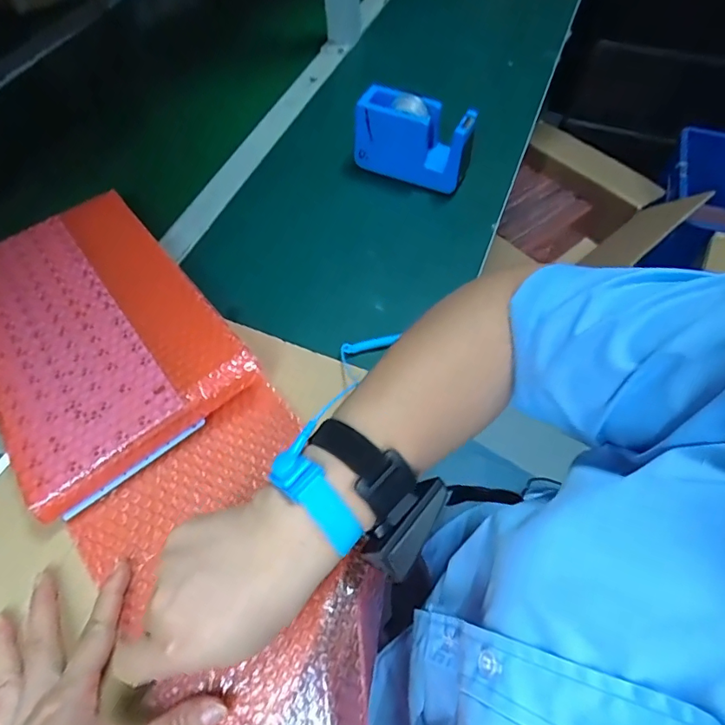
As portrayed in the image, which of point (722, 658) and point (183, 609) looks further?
point (183, 609)

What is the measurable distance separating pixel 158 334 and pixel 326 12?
601 millimetres

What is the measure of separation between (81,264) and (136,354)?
14.1 centimetres

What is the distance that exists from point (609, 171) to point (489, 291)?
124.3 cm

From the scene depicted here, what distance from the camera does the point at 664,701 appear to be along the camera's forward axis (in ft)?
0.597

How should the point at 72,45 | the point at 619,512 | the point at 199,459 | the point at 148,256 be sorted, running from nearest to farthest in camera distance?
the point at 619,512, the point at 199,459, the point at 148,256, the point at 72,45

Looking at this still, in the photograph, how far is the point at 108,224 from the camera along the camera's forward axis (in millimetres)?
514

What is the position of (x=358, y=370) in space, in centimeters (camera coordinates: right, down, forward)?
(-0.4, 0.8, 44.3)

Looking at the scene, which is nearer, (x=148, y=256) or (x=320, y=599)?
(x=320, y=599)

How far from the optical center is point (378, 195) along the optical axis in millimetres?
601

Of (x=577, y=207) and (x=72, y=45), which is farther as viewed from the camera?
(x=577, y=207)

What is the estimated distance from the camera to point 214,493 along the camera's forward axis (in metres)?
0.382

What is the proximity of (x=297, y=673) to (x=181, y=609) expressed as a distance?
105mm

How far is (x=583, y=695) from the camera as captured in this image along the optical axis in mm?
202

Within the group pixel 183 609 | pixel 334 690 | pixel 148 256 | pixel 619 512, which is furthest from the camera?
pixel 148 256

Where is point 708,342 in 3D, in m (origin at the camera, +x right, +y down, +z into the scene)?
(0.162, -0.010, 0.228)

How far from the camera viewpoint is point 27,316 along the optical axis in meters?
0.445

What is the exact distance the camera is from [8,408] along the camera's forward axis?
393 millimetres

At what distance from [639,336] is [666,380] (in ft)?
0.090

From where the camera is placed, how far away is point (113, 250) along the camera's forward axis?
0.489 m

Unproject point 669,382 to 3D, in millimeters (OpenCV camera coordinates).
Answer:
(152, 10, 241)

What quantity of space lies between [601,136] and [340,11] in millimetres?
1111

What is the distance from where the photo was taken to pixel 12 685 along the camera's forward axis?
302mm
